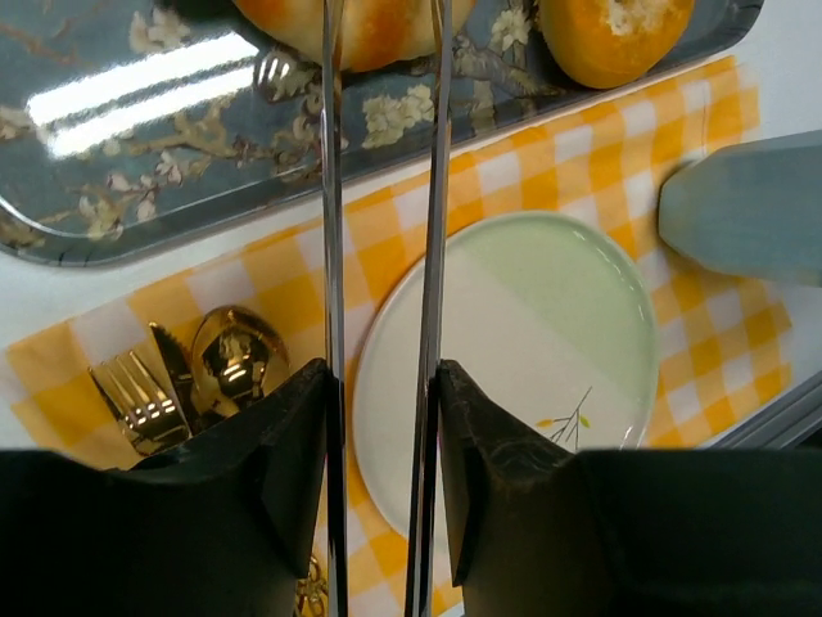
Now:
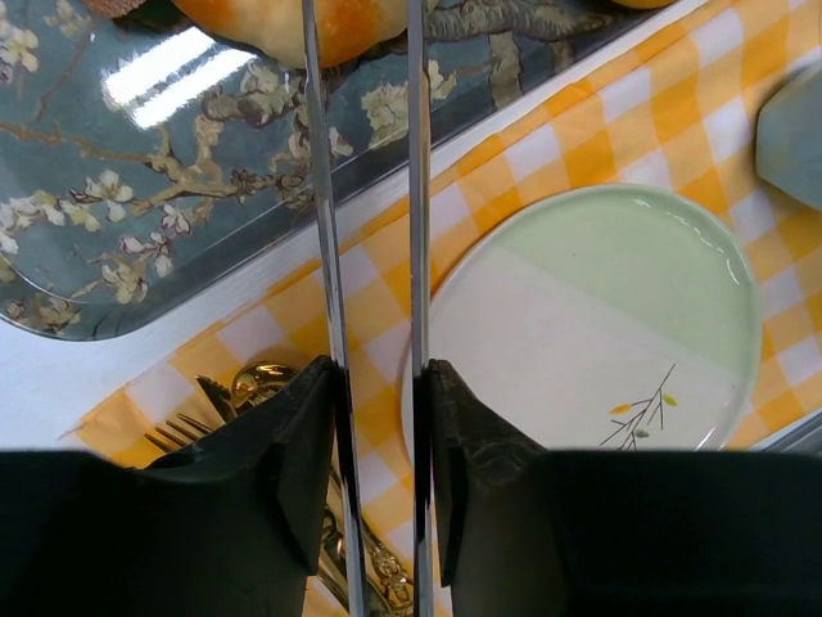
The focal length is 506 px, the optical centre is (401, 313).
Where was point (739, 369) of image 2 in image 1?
[640, 400]
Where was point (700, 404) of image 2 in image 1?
[609, 428]
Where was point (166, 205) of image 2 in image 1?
[164, 152]
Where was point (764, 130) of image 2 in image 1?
[666, 200]
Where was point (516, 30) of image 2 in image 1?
[494, 81]
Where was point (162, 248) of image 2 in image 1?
[149, 193]
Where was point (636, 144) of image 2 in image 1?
[575, 189]
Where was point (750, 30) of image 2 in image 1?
[659, 120]
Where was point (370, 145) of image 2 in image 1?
[363, 144]
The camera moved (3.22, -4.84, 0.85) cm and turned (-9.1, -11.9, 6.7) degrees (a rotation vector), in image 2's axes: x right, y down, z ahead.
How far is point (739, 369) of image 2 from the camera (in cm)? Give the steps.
In image 1: (640, 400)
Lens distortion: small
With the camera's turn undone = (640, 400) rotated by (9.1, 11.9, -6.7) degrees = (786, 286)
Parallax in y = 286 - 369 = -83 px
Pixels from centre = 286 - 313 = -27 px
Depth = (focal length * move down - pixels from centre * move ahead) / parallax = (506 * (-4.84) - (-27) * 0.85) / (-83) = (-2449.04 - (-22.95)) / (-83) = -2426.09 / (-83) = 29.2 cm
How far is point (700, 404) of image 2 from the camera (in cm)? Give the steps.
In image 1: (609, 428)
Lens distortion: small
With the camera's turn undone = (609, 428) rotated by (9.1, 11.9, -6.7) degrees = (748, 320)
Parallax in y = 320 - 404 = -84 px
Pixels from centre = 320 - 313 = 7 px
Depth = (focal length * move down - pixels from centre * move ahead) / parallax = (506 * (-4.84) - 7 * 0.85) / (-84) = (-2449.04 - 5.95) / (-84) = -2454.99 / (-84) = 29.2 cm
